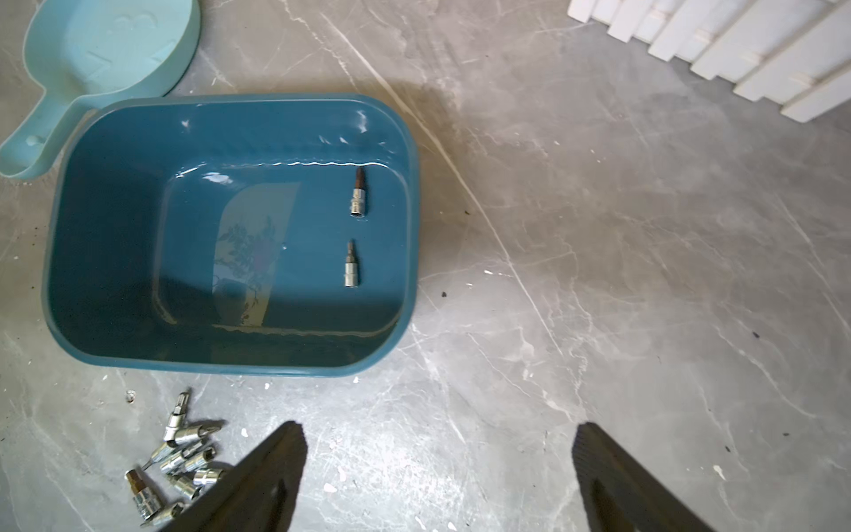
Input: wrist camera vertical offset from the gripper axis to the light blue dustpan at x=107, y=52
(in centimeters)
Output: up by 13.0 cm
Input: Estimate the camera's range to the light blue dustpan at x=107, y=52. (in centimeters)
Output: 28.5 cm
Input: Is the light blue dustpan at x=107, y=52 leftward or rightward of the gripper?
Output: left
